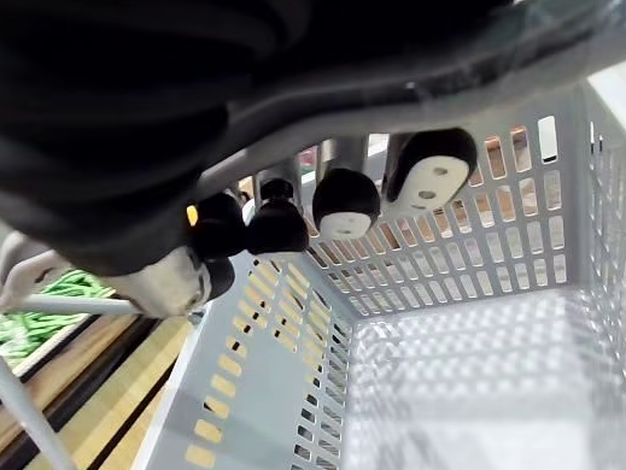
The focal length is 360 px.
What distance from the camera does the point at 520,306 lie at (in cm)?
33.7

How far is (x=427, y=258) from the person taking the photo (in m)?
0.333

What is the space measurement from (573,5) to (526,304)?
1.077 feet

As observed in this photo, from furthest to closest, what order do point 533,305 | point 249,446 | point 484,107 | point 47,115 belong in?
point 533,305 → point 249,446 → point 484,107 → point 47,115

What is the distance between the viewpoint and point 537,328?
31.9 cm

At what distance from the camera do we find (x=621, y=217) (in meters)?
0.185

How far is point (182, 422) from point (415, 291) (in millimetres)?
244

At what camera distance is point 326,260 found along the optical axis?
1.172 feet

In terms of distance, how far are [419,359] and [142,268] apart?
1.054 ft

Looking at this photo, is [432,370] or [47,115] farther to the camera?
[432,370]

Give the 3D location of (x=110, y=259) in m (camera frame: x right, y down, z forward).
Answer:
(-0.041, 0.005, 0.069)

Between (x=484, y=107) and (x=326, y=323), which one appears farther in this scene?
(x=326, y=323)

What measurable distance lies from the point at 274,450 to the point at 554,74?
277mm

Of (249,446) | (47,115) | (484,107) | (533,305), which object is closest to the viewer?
(47,115)

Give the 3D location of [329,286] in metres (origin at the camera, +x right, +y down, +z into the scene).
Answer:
(0.017, 0.053, 0.378)

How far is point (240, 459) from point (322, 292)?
174 millimetres

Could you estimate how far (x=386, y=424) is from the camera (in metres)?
0.325

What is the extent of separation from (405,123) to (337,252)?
0.282 meters

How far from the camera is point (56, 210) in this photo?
56 mm

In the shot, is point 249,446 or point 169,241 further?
point 249,446

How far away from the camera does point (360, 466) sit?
12.30 inches

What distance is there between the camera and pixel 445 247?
12.64 inches

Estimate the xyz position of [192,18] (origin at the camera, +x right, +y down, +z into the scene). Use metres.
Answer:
(-0.015, -0.027, 0.045)
